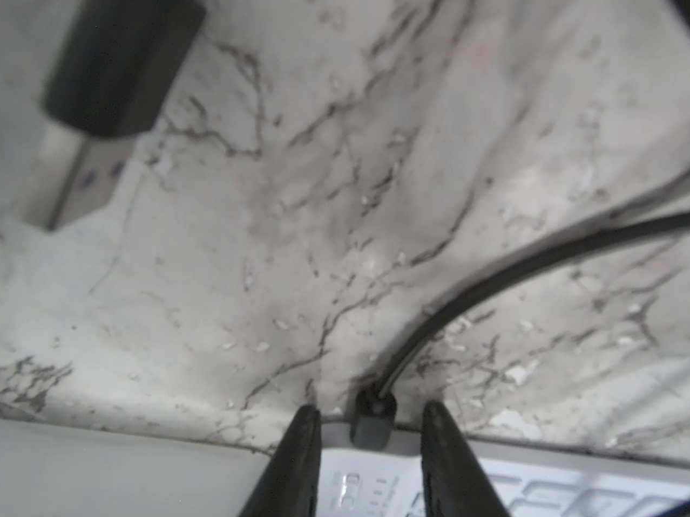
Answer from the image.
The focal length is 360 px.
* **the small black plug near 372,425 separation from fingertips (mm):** 6
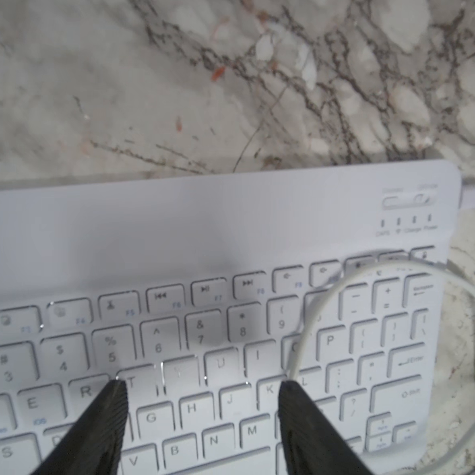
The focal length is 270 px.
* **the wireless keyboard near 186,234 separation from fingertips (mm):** 52
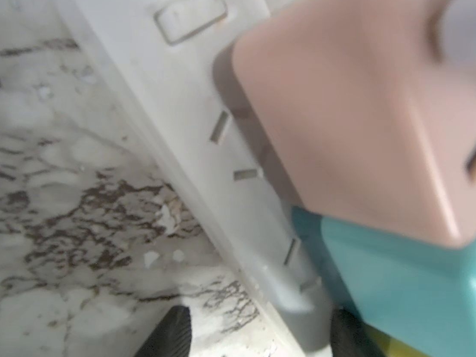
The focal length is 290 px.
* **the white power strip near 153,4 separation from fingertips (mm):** 94
